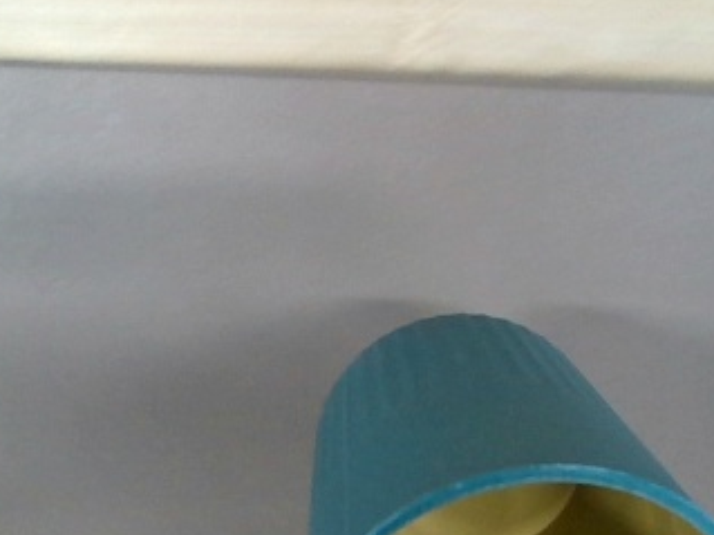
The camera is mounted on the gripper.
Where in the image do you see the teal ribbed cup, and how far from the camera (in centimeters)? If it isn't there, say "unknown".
504,522, 23.7 cm

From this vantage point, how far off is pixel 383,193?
27.5 cm

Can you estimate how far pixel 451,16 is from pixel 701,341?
12.3 cm

